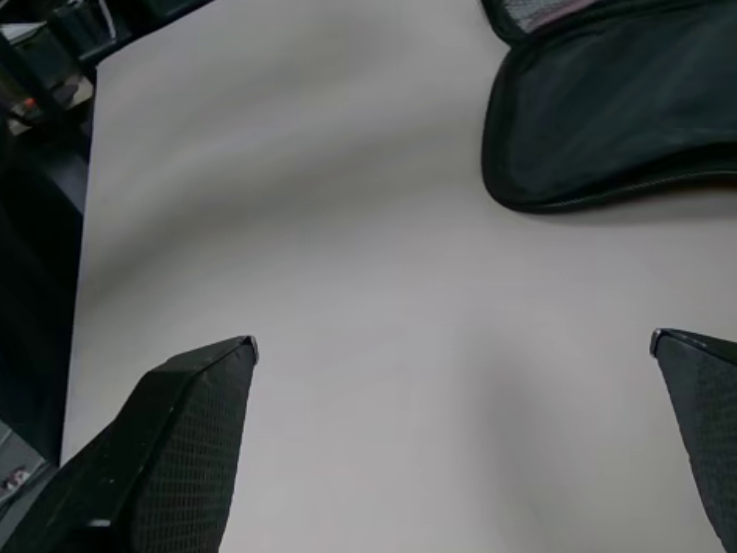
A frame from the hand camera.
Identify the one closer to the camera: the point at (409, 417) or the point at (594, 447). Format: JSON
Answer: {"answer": "point at (594, 447)"}
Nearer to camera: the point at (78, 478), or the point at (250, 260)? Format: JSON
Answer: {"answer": "point at (78, 478)"}
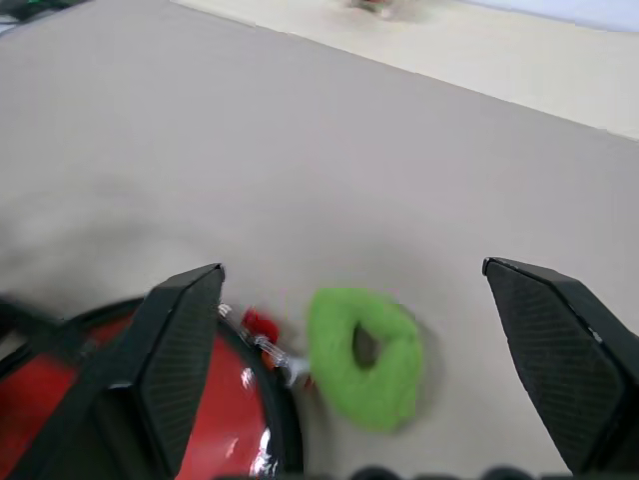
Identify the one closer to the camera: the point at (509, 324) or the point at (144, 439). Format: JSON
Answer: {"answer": "point at (144, 439)"}
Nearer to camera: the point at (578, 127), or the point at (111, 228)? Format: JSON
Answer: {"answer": "point at (111, 228)"}
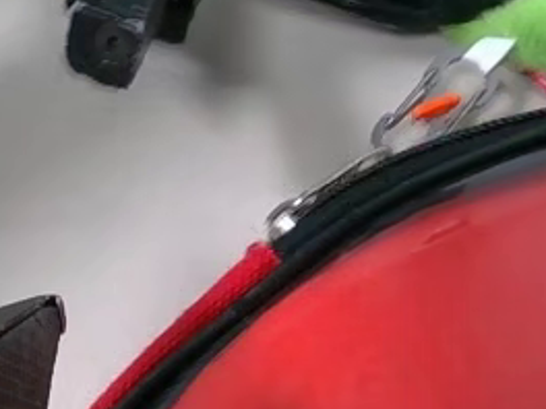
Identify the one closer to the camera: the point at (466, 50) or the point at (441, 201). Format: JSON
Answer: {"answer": "point at (441, 201)"}
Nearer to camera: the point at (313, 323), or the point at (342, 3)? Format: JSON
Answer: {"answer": "point at (313, 323)"}
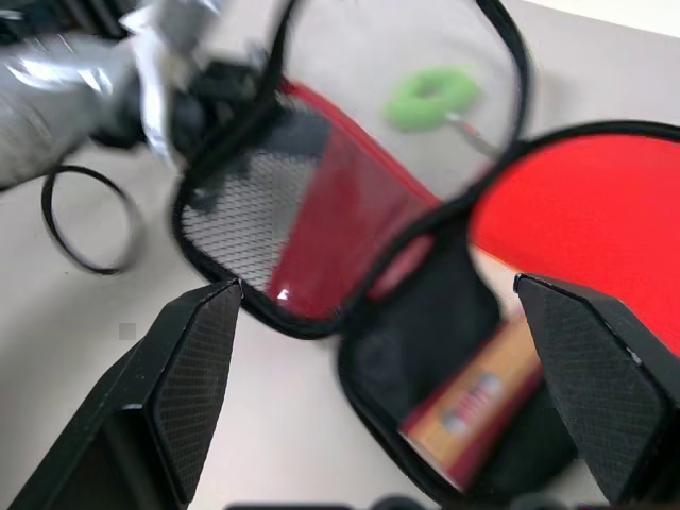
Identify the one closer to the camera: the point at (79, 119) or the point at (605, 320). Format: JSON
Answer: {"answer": "point at (605, 320)"}
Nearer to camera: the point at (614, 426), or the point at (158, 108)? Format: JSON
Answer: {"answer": "point at (614, 426)"}
